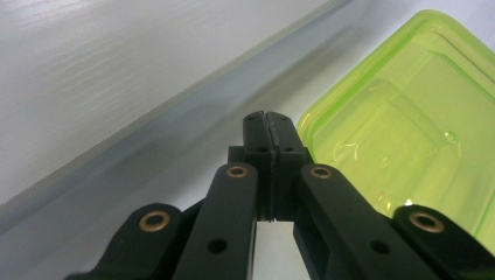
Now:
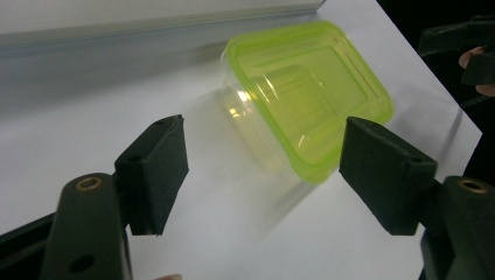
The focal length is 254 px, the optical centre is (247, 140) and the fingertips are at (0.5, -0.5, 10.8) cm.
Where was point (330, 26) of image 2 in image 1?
[432, 15]
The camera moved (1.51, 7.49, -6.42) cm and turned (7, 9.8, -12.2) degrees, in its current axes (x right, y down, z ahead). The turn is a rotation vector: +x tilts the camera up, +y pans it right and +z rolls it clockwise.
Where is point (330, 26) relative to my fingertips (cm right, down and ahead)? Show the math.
In image 1: (432, 15)
Lens distortion: small
Without the rotation = (432, 15) rotated by (-7, -9.8, 12.2) degrees = (382, 93)
Disparity in y = 93 - 26 = 67 px
Pixels from centre = 93 - 140 = -47 px
Depth = (focal length * move down - pixels from centre * move ahead) / disparity = (254 * 7.49 - (-47) * (-6.42)) / 67 = (1902.46 - 301.74) / 67 = 1600.72 / 67 = 23.9 cm
Right of the camera = (x - centre x) * depth / focal length = (330 - 247) * 23.9 / 254 = 7.8 cm
Down from the camera = (y - centre y) * depth / focal length = (26 - 140) * 23.9 / 254 = -10.7 cm
Offset = (right, down, depth) - fingertips = (7.8, -10.7, 23.9) - (0.5, -0.5, 10.8) = (7.3, -10.2, 13.1) cm
Would closing now pinch that exact spot? no
